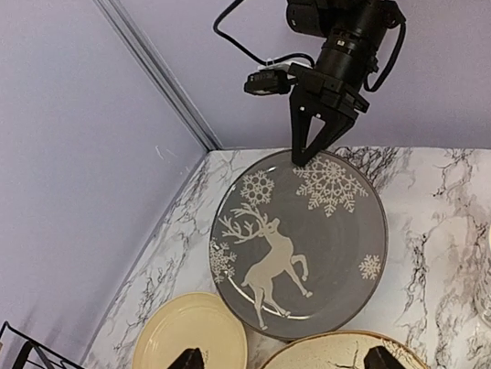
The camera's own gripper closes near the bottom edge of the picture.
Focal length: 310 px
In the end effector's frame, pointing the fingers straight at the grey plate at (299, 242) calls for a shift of 0.7 in to the right and 3.5 in down.
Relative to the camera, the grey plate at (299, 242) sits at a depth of 13.2 in.
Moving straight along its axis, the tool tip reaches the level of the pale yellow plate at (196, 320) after 9.4 in.
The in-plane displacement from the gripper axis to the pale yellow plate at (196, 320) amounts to 4.9 in to the left and 9.0 in down.
